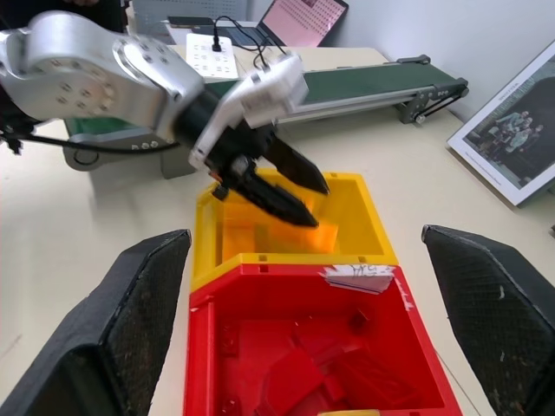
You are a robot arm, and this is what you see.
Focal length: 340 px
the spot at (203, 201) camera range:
34 centimetres
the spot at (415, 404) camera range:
23 centimetres
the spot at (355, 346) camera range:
30 centimetres
